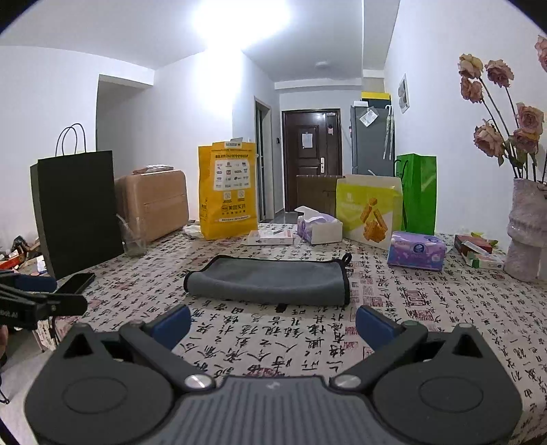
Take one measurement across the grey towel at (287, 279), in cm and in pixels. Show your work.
Physical size ~ 28.5 cm
Endpoints: (184, 279), (347, 279)
Size in the image = 347 - 184 = 163 px
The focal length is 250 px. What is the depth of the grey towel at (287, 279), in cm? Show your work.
Depth = focal length * physical size / size in the image = 250 * 28.5 / 163 = 43.7 cm
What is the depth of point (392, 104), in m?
2.590
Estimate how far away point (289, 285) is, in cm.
43.4
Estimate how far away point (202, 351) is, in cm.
30.0
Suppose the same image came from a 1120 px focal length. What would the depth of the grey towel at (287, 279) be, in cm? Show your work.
Depth = focal length * physical size / size in the image = 1120 * 28.5 / 163 = 195.8 cm
